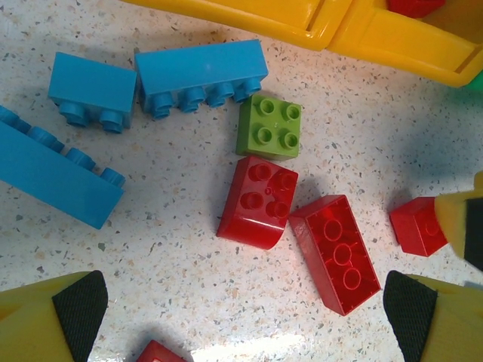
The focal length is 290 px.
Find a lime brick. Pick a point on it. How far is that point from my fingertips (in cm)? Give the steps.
Where the fingertips would meet: pixel (245, 288), depth ≈ 9.3 cm
Lime brick: pixel (269, 124), depth ≈ 16.4 cm
Ahead = object depth − fingertip depth = 16.4 − 9.3 = 7.1 cm
Right of the fingertips ≈ 1.4 cm
Down from the fingertips ≈ -6.5 cm
Total distance = √(ahead² + right² + down²) = √(7.1² + 1.4² + (-6.5)²) = 9.7 cm
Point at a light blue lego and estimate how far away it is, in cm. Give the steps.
Position in the image: (179, 78)
Edges: (141, 87), (267, 69)
Size in pixels = √((267 − 141)² + (87 − 69)²) = 127 px
Physical size ≈ 6.4 cm
Distance from the camera = focal length × physical size ÷ size in pixels = 290 × 6.4 ÷ 127 = 14.6 cm
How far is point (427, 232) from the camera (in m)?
0.197
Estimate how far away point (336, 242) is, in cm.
17.5
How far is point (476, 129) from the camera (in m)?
0.257
